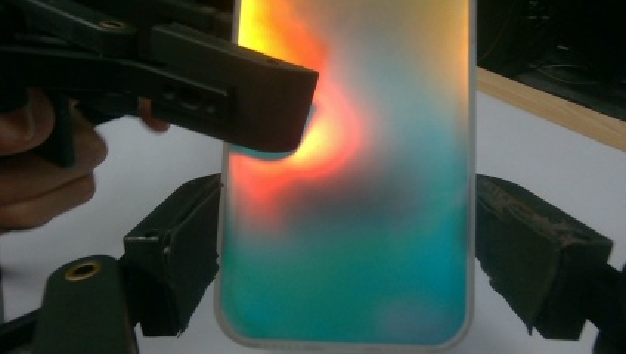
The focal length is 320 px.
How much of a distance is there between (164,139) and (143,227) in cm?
31.9

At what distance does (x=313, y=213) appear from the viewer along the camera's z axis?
0.08m

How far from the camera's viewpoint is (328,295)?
81 mm

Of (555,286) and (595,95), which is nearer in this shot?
(555,286)

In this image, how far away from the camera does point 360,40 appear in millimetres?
86

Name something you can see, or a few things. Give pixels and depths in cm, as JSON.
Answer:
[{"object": "case", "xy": [355, 221], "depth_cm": 8.2}]

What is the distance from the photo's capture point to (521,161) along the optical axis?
0.31 meters

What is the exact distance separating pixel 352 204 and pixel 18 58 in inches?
3.11

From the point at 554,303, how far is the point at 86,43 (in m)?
0.11

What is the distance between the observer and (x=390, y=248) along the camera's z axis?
8.2cm

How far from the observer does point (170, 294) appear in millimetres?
67

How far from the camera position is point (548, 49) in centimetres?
174.7

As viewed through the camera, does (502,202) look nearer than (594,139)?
Yes

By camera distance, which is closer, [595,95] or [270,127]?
[270,127]

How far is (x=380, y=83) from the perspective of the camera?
0.09 metres

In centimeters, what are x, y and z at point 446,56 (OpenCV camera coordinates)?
(3.6, -3.2, 8.6)

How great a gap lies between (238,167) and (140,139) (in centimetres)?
32.6

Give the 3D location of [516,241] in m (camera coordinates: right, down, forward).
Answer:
(0.047, 0.015, 0.074)
